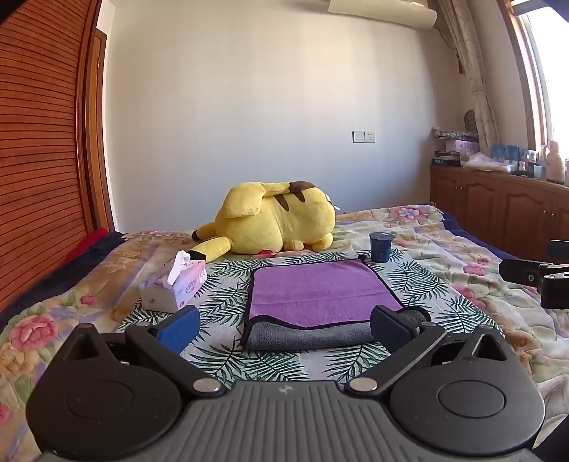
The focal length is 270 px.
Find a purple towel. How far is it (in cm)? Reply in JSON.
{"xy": [311, 305], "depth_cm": 47.9}
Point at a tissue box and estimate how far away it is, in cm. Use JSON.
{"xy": [157, 297], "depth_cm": 45.9}
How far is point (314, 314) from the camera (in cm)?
44.9
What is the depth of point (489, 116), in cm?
130.1
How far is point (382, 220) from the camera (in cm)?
108.5
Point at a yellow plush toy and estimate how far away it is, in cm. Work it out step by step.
Pixel: (273, 217)
Opposite edges: (259, 182), (265, 250)
Apparent size = √((265 - 259)² + (250 - 182)²) = 68 px
Real size ≈ 21.5 cm
Depth = focal length · real size / apparent size = 270 · 21.5 / 68 = 85.4 cm
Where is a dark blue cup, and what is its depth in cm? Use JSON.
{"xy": [380, 241], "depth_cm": 64.2}
